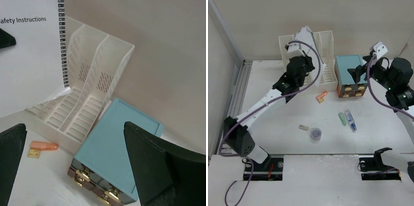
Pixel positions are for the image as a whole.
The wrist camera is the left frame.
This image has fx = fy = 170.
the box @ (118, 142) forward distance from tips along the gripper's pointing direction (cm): 12.0
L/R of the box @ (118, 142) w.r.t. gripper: right
